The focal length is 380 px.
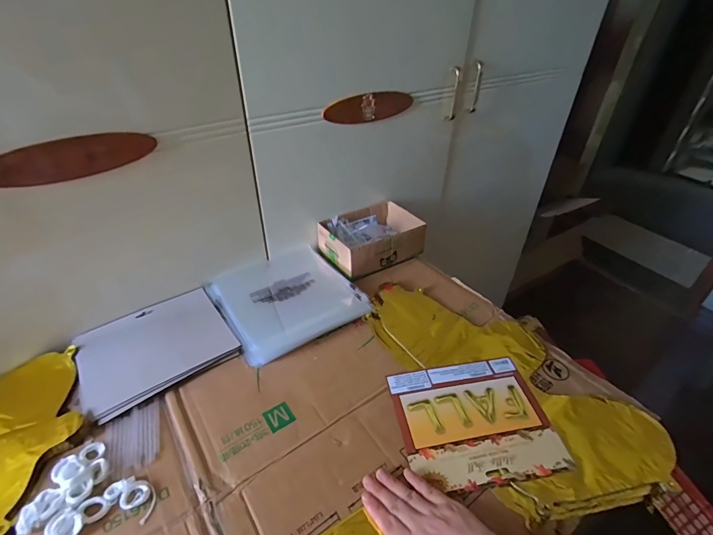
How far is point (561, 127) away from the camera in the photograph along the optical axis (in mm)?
1089

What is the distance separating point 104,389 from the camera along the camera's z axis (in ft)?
1.661

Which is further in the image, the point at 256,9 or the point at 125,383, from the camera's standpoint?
the point at 256,9

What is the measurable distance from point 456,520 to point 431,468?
68 mm

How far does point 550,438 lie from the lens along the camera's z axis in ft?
1.561

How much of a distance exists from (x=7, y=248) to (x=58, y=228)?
0.223 feet

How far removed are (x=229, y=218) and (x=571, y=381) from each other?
25.22 inches

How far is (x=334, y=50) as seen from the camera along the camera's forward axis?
2.834 feet

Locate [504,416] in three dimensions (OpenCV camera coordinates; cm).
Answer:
(19.5, 19.6, 49.6)

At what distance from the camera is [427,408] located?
0.500 m

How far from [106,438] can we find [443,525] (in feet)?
1.328

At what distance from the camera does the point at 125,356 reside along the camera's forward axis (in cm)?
55.0

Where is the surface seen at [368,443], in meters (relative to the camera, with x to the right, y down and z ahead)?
(0.016, 0.220, 0.471)

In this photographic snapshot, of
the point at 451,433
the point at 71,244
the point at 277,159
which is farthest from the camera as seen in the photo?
the point at 277,159

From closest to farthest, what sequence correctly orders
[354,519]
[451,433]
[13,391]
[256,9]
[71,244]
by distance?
[354,519] < [451,433] < [13,391] < [71,244] < [256,9]

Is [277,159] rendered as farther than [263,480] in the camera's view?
Yes

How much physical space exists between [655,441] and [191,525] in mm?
564

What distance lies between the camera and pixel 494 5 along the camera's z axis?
1.058m

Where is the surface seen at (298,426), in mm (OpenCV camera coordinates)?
(-74, 202, 480)

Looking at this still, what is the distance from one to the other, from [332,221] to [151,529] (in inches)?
21.79

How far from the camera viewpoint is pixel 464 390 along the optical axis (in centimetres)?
52.4

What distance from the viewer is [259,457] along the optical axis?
1.471 ft
